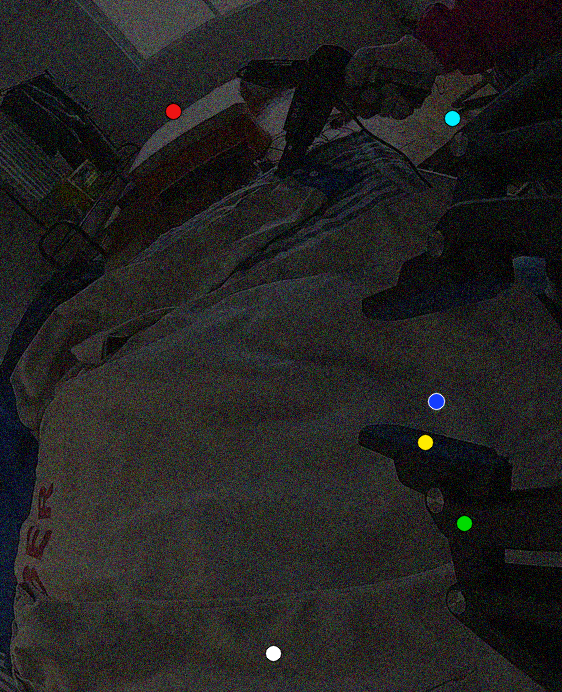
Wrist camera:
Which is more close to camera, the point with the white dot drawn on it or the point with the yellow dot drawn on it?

The closer one is the point with the yellow dot drawn on it.

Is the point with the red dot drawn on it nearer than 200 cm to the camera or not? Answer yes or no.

No.

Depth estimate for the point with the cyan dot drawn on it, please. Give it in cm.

100 cm.

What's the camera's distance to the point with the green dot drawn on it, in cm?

Depth: 6 cm.

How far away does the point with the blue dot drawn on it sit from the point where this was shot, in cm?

19 cm from the camera.

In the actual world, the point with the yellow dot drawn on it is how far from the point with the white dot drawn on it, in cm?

About 16 cm.

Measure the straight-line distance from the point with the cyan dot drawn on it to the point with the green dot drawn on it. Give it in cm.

It comes to 146 cm.

